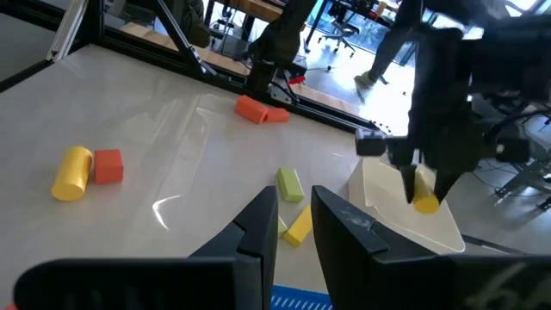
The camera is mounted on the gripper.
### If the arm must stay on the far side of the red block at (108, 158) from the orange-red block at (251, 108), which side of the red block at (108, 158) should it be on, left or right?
Left

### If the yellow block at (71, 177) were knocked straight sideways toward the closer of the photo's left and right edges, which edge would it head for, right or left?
Left

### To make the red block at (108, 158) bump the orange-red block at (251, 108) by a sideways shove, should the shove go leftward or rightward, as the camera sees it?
Rightward

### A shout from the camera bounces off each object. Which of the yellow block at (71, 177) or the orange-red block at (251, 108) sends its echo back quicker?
The yellow block

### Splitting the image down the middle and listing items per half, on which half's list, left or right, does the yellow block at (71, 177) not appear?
Right

